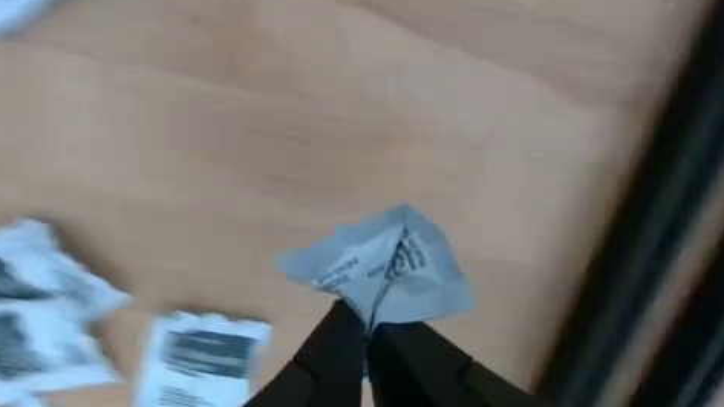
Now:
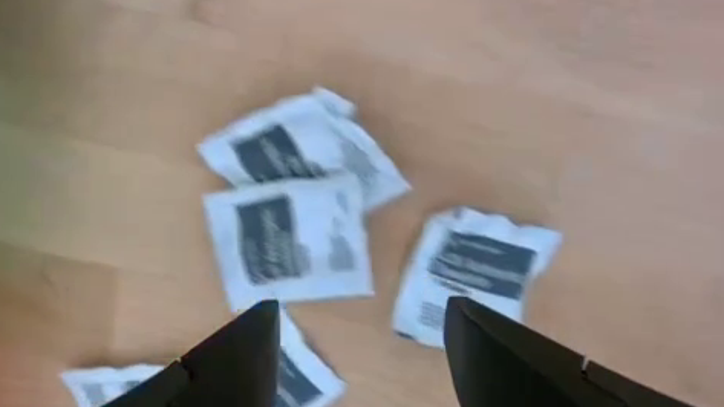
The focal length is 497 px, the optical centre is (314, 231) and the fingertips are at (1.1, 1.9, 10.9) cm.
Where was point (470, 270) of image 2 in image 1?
[196, 359]
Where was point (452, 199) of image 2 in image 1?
[170, 301]
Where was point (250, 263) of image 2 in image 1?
out of view
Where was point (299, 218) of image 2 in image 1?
[28, 329]
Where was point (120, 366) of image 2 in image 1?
out of view
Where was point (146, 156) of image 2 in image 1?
out of view
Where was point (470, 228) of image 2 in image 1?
[191, 327]
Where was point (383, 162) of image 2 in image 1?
[95, 281]
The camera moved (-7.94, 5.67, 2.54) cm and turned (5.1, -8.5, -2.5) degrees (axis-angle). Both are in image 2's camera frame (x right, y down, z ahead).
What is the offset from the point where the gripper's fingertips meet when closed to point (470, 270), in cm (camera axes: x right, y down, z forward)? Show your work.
Same point in image 1: (196, 359)
Lens distortion: small
Without the rotation = (196, 359) rotated by (-5.1, 8.5, 2.5) degrees = (263, 400)
Parallax in x = 263 − 470 = -207 px
Pixels from centre = 263 − 314 = -51 px
Depth = (focal length × move right − pixels from centre × move ahead) ÷ parallax = (497 × (-7.94) − (-51) × 2.54) ÷ (-207) = (-3946.18 − (-129.54)) ÷ (-207) = -3816.64 ÷ (-207) = 18.4 cm
Right of the camera = (x − centre x) × depth ÷ focal length = (470 − 314) × 18.4 ÷ 497 = 5.8 cm
Down from the camera = (y − centre y) × depth ÷ focal length = (270 − 231) × 18.4 ÷ 497 = 1.4 cm
From the fingertips = (right, down, depth) − fingertips = (5.8, 1.4, 18.4) − (1.1, 1.9, 10.9) = (4.7, -0.5, 7.5) cm
Is that point where the fingertips would close? no
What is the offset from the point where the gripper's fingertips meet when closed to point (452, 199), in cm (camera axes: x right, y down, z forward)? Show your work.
Same point in image 1: (170, 301)
Lens distortion: small
Without the rotation = (170, 301) rotated by (-5.1, 8.5, 2.5) degrees = (242, 339)
Parallax in x = 242 − 452 = -210 px
Pixels from centre = 242 − 314 = -72 px
Depth = (focal length × move right − pixels from centre × move ahead) ÷ parallax = (497 × (-7.94) − (-72) × 2.54) ÷ (-210) = (-3946.18 − (-182.88)) ÷ (-210) = -3763.3 ÷ (-210) = 17.9 cm
Right of the camera = (x − centre x) × depth ÷ focal length = (452 − 314) × 17.9 ÷ 497 = 5.0 cm
Down from the camera = (y − centre y) × depth ÷ focal length = (199 − 231) × 17.9 ÷ 497 = -1.2 cm
From the fingertips = (right, down, depth) − fingertips = (5.0, -1.2, 17.9) − (1.1, 1.9, 10.9) = (3.9, -3.1, 7.0) cm
Is that point where the fingertips would close? no
